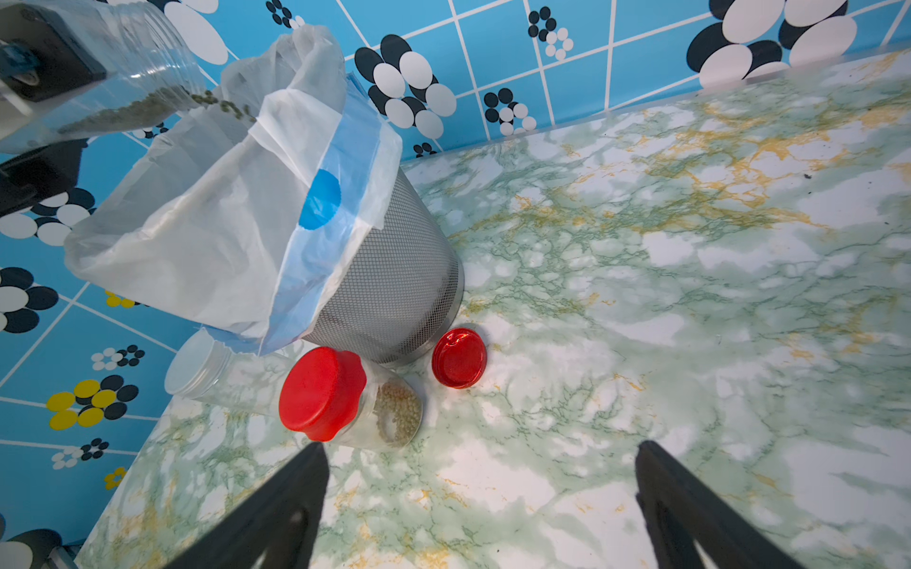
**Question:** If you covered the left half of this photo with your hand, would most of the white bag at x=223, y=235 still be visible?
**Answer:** No.

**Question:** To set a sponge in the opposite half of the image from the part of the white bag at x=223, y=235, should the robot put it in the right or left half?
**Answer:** Right.

